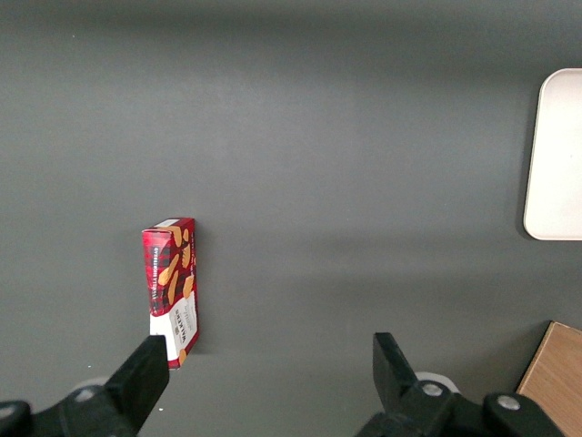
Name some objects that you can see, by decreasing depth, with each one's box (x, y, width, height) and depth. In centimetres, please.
white plastic tray: [524, 69, 58, 171]; 54.9 cm
brown wooden block: [517, 321, 65, 116]; 53.7 cm
red cookie box: [142, 218, 57, 151]; 45.3 cm

